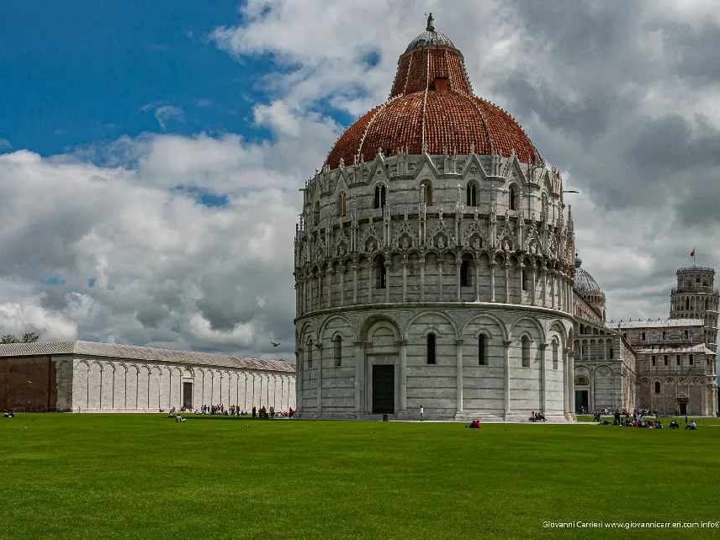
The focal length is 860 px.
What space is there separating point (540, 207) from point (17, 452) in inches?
1737

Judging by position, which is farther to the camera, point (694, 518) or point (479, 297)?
point (479, 297)

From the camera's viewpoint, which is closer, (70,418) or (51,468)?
(51,468)

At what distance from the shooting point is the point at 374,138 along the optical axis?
6169 centimetres

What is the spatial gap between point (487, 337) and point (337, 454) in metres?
34.5

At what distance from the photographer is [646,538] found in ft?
38.3

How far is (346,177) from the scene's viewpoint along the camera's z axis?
198ft

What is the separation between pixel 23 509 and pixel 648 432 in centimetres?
3400

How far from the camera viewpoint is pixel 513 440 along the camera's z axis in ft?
101

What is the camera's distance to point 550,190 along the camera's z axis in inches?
2418

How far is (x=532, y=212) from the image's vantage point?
58918 millimetres

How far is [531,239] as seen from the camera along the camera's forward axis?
57724 mm

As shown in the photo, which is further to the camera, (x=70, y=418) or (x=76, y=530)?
(x=70, y=418)

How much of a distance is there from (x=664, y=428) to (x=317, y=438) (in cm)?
2780

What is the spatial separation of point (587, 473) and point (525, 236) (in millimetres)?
40007

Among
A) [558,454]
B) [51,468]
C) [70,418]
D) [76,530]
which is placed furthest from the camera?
[70,418]

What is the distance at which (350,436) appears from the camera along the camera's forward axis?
106 ft

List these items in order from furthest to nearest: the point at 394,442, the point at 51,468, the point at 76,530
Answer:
the point at 394,442 > the point at 51,468 > the point at 76,530

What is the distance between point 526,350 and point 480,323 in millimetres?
3927

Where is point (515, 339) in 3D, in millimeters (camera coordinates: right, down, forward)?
(10258, 4586, 56857)

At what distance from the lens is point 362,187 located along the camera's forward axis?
59482 millimetres

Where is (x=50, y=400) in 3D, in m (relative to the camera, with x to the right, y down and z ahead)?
(-28.86, 12.18, 79.29)

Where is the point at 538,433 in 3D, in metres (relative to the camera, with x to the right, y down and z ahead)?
(7.68, 7.03, 36.96)
